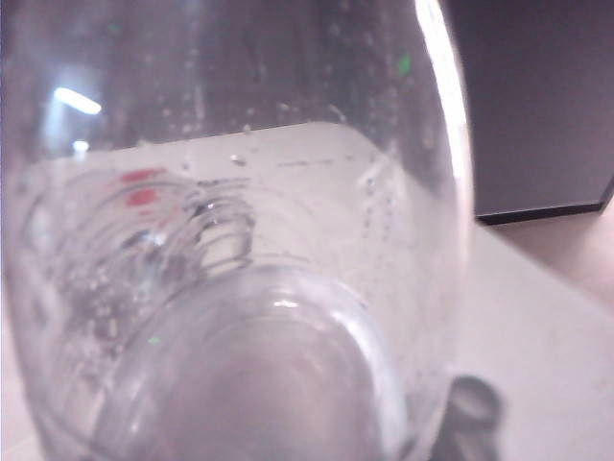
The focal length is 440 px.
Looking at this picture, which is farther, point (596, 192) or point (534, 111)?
point (596, 192)

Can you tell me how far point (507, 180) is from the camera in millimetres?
1627

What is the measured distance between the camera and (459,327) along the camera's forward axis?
313 mm

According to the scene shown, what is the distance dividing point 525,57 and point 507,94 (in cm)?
11.6

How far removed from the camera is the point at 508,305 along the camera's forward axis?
0.337m

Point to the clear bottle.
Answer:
(240, 240)

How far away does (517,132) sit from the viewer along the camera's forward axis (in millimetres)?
1496

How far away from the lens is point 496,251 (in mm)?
396

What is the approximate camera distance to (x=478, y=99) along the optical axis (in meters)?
1.361

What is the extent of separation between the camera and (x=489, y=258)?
1.264ft

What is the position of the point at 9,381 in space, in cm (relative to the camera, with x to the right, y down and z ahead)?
(-17.0, 8.6, 24.5)

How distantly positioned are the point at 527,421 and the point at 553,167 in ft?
5.391

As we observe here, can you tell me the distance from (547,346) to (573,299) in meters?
0.069

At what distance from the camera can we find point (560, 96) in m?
1.459

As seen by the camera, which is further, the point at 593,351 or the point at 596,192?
the point at 596,192

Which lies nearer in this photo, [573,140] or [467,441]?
[467,441]

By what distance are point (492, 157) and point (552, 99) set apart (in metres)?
0.256

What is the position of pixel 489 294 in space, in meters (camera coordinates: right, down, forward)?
(0.140, 0.052, 0.346)
